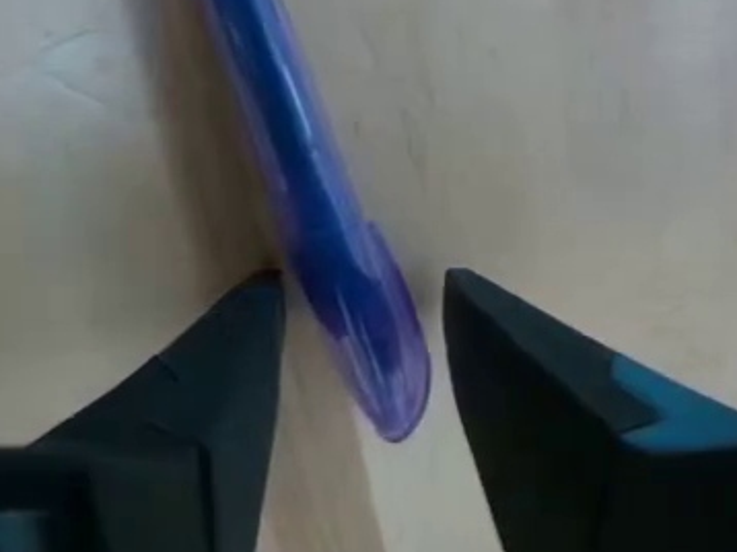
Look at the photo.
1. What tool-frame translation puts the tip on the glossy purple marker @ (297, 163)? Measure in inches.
left by 0.5 in, up by 0.9 in, forward by 0.0 in
